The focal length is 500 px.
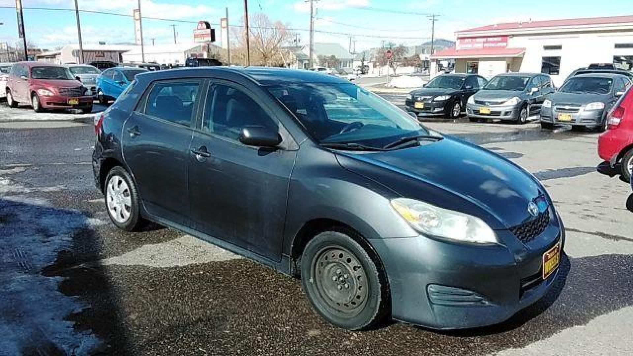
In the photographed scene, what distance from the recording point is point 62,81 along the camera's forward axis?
1734 cm

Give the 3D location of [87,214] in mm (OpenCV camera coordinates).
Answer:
(-2569, 409, 5672)

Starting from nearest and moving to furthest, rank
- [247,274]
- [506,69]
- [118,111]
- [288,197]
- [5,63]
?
[288,197] → [247,274] → [118,111] → [5,63] → [506,69]

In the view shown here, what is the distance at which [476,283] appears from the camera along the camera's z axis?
2.84m

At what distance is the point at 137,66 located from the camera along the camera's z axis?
2919cm

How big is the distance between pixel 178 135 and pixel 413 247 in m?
2.32

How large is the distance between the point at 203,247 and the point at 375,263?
2233 millimetres

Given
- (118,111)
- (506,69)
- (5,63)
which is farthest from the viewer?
(506,69)

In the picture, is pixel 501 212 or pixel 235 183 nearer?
pixel 501 212

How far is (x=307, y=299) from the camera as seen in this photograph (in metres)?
3.56

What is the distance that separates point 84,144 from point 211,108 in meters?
7.99

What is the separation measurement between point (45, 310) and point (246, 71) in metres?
2.33

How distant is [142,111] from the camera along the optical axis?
15.6ft

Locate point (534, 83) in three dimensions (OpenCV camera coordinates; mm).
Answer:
(7241, -3142, 16734)

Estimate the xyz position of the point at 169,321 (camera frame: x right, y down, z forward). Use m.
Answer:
(-0.97, 0.95, 3.33)

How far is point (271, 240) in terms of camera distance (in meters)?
3.56

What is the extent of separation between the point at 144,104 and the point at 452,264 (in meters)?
3.31

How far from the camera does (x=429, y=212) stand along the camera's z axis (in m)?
2.92

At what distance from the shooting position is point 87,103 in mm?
17719

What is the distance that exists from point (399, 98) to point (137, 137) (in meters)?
27.8

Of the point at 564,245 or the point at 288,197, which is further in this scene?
the point at 564,245

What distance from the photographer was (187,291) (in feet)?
12.4

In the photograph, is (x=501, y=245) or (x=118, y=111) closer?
(x=501, y=245)
